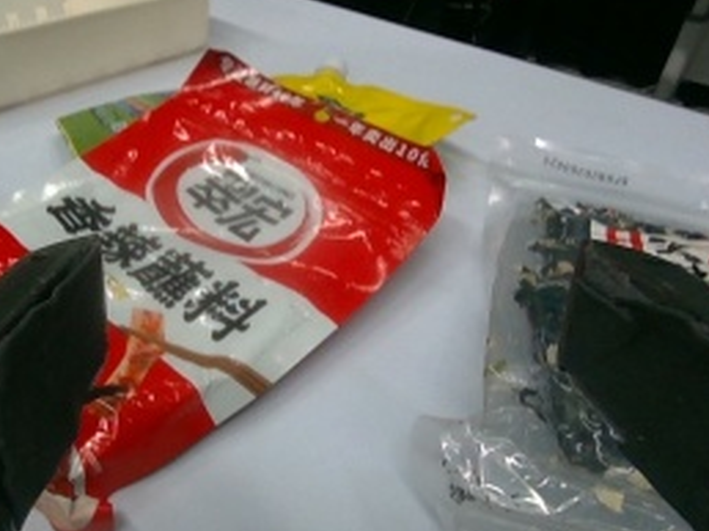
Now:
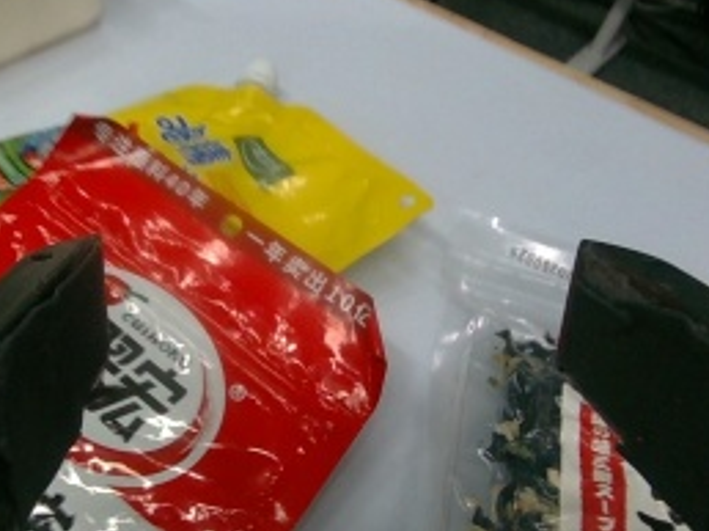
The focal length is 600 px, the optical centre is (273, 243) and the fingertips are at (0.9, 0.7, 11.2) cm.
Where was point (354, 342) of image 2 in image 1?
[421, 177]
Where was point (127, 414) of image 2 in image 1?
[248, 225]
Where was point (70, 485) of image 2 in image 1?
[208, 257]
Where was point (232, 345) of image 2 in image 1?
[327, 184]
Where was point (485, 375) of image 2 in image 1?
[526, 220]
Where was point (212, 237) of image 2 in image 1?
[308, 123]
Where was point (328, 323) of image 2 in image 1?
[400, 167]
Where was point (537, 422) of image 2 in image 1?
[570, 235]
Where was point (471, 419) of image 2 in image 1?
[516, 241]
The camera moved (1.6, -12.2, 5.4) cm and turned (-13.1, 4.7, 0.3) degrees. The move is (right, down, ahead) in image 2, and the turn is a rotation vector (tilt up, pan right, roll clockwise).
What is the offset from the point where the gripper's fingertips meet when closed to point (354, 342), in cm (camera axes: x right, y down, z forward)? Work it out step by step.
Match in image 1: (421, 177)
Lens distortion: small
With the camera's turn undone = (421, 177) rotated by (13.1, -4.7, -0.3) degrees = (375, 34)
Shift in y = 34 - 342 = -308 px
Pixels from centre = 34 - 243 = -209 px
Depth = (focal length * move down - pixels from centre * move ahead) / shift = (600 * (-12.2) - (-209) * 5.4) / (-308) = (-7320 - (-1128.6)) / (-308) = -6191.4 / (-308) = 20.1 cm
Right of the camera = (x - centre x) * depth / focal length = (354 - 273) * 20.1 / 600 = 2.7 cm
Down from the camera = (y - centre y) * depth / focal length = (342 - 243) * 20.1 / 600 = 3.3 cm
Offset = (right, down, depth) - fingertips = (2.7, 3.3, 20.1) - (0.9, 0.7, 11.2) = (1.8, 2.6, 8.9) cm
Between the fingers? no
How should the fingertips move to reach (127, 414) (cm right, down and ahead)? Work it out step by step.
Match in image 1: (248, 225)
Lens distortion: small
With the camera's turn undone = (248, 225) rotated by (13.1, -4.7, -0.3) degrees = (196, 84)
Shift in y = 84 - 414 = -330 px
Pixels from centre = 84 - 243 = -159 px
Depth = (focal length * move down - pixels from centre * move ahead) / shift = (600 * (-12.2) - (-159) * 5.4) / (-330) = (-7320 - (-858.6)) / (-330) = -6461.4 / (-330) = 19.6 cm
Right of the camera = (x - centre x) * depth / focal length = (127 - 273) * 19.6 / 600 = -4.8 cm
Down from the camera = (y - centre y) * depth / focal length = (414 - 243) * 19.6 / 600 = 5.6 cm
Offset = (right, down, depth) - fingertips = (-4.8, 5.6, 19.6) - (0.9, 0.7, 11.2) = (-5.7, 4.9, 8.4) cm
Between the fingers? no
